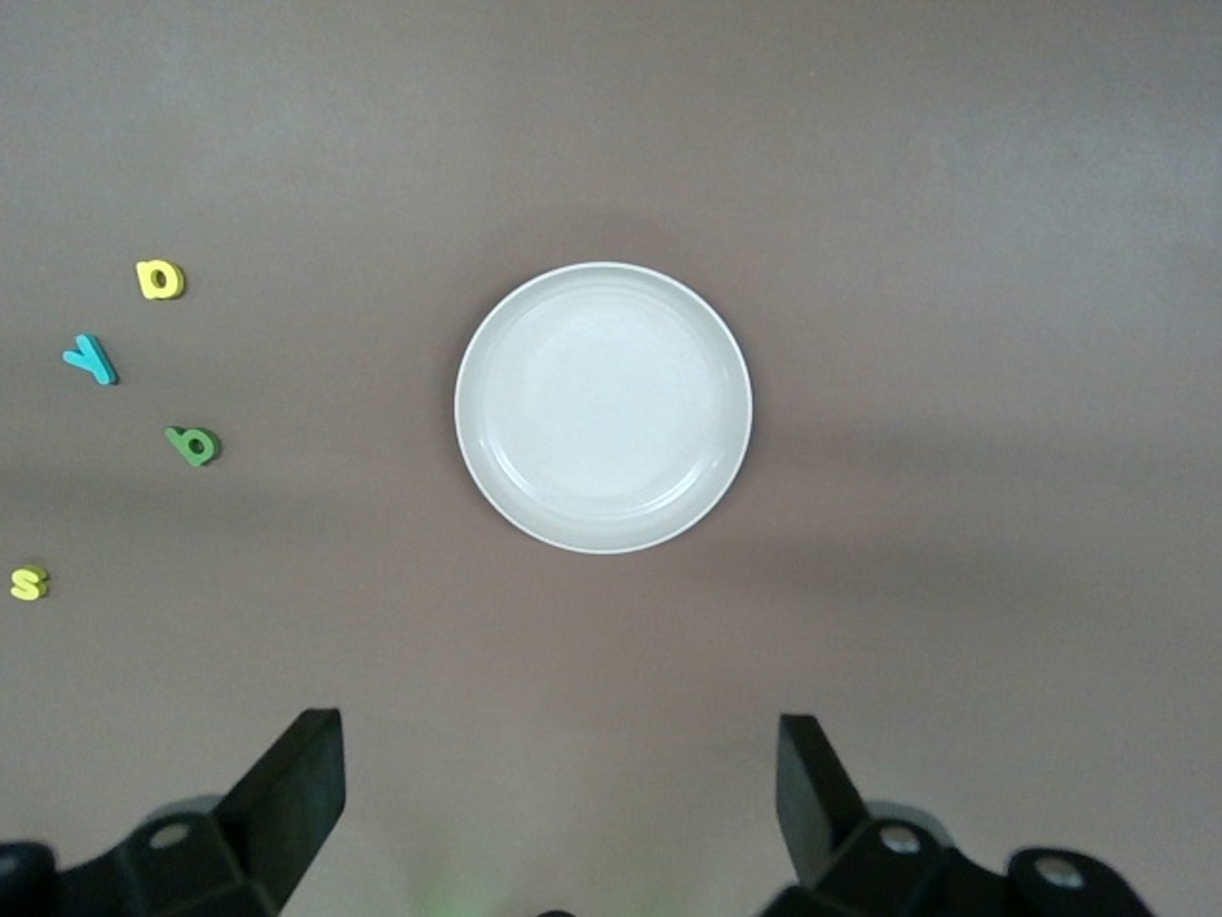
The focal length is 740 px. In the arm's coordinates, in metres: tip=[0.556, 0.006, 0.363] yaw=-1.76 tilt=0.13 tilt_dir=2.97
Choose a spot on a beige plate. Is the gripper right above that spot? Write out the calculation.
Beige plate: pixel (606, 405)
Going straight down, the gripper lands at: (593, 418)
Error right in the picture: about 0.009 m
Error up in the picture: about 0.009 m
Picture right, in the arm's axes = (cos(yaw), sin(yaw)) = (cos(-1.76), sin(-1.76)) = (-0.188, -0.982)
Picture up, in the arm's axes = (-sin(yaw), cos(yaw)) = (0.982, -0.188)
Move = error right * picture right + error up * picture up = 0.009 * (-0.188, -0.982) + 0.009 * (0.982, -0.188) = (0.007, -0.011) m
Goal = tip + move = (0.556, 0.006) + (0.007, -0.011) = (0.563, -0.005) m
Length of the move = sqrt(0.007^2 + (-0.011)^2) = 0.013 m
Lined up (within 0.02 m)? 0.013 < 0.02, so yes
